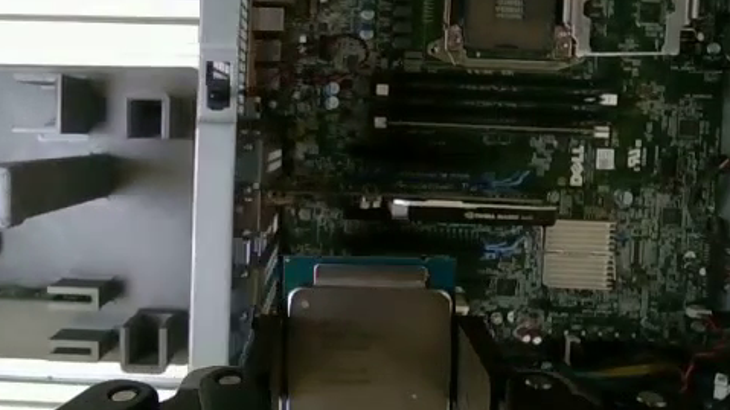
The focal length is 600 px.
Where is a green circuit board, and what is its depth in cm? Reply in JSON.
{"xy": [604, 139], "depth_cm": 39.4}
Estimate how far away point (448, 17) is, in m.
0.390
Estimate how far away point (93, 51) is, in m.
0.422
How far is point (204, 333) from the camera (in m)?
0.249
